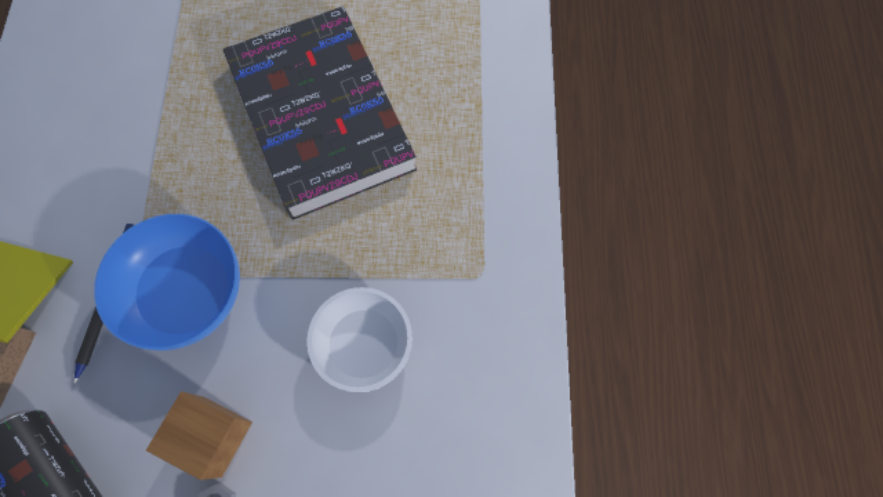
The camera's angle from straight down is 19°.
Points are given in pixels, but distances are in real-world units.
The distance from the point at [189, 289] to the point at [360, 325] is 15 centimetres.
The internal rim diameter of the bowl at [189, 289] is 11 centimetres.
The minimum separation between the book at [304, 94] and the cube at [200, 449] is 17 centimetres.
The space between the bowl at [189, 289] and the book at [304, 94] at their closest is 5 centimetres.
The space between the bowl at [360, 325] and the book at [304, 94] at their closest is 9 centimetres.
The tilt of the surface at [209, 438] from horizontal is 0°.
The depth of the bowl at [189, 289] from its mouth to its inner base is 3 centimetres.
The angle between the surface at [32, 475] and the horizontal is 20°.
